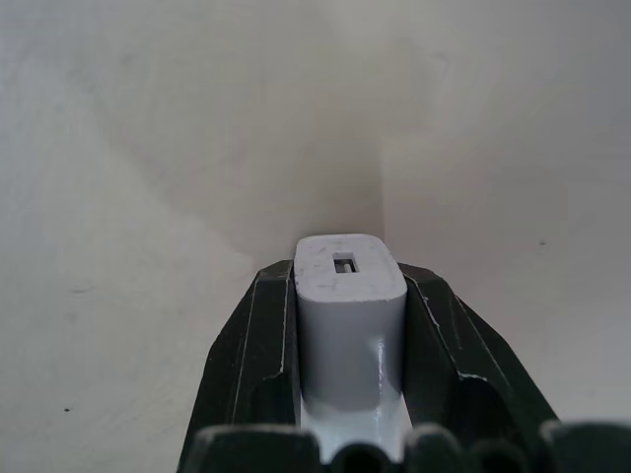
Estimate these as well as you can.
Let me check the distance from the white charger seen at [349, 324] to the surface at [392, 109]. Give it in millimeters.
Answer: 54 mm.
I'm trying to figure out if the surface at [76, 189] or the white charger seen at [349, 324] is closer to the camera. Which?
Answer: The white charger seen at [349, 324].
Estimate, in the real 3D scene, the distance from the surface at [76, 189] to the surface at [27, 80]. Give it in millimeters.
Answer: 26 mm.
Compute the depth of the surface at [27, 80] in camera coordinates. Give it in millimeters.
Answer: 88 mm.
Camera distance of the surface at [327, 23] (millimeters)?
Answer: 87 mm.
